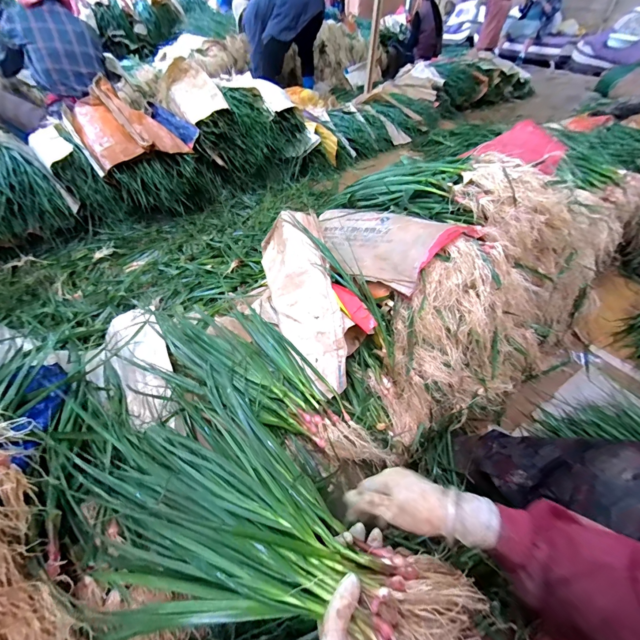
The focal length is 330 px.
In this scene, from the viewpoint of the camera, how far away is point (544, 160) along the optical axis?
2.878ft

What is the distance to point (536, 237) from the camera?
71.5 cm

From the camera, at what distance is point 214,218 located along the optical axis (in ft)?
5.02

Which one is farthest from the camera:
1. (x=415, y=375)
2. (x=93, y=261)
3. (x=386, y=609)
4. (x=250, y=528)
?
(x=93, y=261)

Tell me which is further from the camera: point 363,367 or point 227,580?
point 363,367

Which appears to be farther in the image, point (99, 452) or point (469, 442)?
point (469, 442)

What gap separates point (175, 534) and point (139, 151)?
1.46 meters

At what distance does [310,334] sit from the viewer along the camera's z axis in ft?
2.37

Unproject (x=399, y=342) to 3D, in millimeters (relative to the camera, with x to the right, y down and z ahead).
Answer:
(171, 48, 700)

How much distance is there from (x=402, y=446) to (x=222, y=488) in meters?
0.40

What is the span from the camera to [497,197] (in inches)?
27.34

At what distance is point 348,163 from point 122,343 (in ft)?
6.67

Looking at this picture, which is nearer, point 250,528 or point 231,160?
point 250,528

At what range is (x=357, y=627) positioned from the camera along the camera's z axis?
319mm

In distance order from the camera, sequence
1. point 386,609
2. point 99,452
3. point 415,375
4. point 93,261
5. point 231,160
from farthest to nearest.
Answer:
point 231,160 → point 93,261 → point 415,375 → point 99,452 → point 386,609

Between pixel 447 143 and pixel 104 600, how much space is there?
2856 mm

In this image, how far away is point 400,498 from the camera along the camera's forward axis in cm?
37.8

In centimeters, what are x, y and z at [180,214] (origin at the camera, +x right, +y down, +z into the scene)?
(-65.1, -49.3, 151.7)

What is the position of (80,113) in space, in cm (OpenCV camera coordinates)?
(-112.8, -97.6, 153.7)

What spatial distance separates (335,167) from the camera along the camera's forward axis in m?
2.09

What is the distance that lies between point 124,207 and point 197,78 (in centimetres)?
77.2

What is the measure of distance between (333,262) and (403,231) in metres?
0.17

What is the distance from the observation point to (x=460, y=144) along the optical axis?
7.703ft
